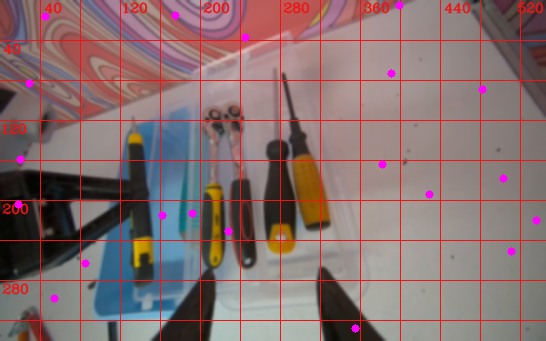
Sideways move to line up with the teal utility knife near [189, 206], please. 0.064 metres to the left
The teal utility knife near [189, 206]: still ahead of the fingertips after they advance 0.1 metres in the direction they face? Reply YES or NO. NO
